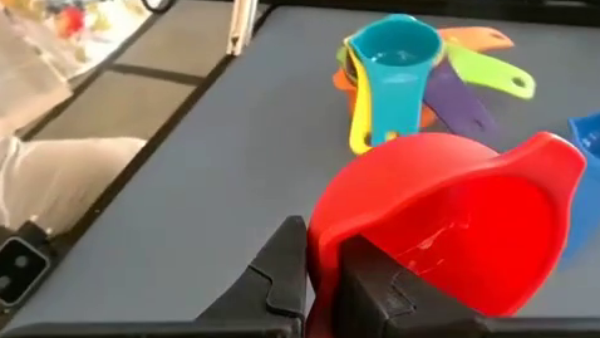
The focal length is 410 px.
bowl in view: yes
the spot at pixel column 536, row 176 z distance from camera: 0.10 m
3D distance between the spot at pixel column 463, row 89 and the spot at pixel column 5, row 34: 2.39 m
